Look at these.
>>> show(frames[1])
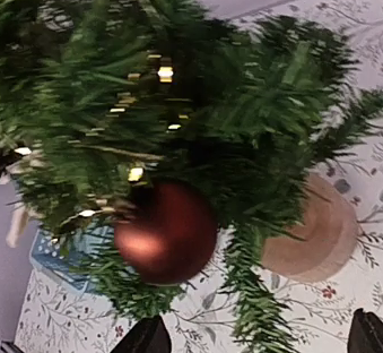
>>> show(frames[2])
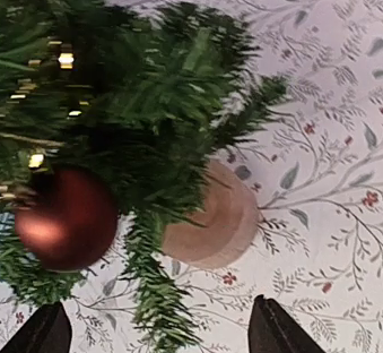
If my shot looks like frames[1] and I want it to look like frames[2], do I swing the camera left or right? right
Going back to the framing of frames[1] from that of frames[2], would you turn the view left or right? left
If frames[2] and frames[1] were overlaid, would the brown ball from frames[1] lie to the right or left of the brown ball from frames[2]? right
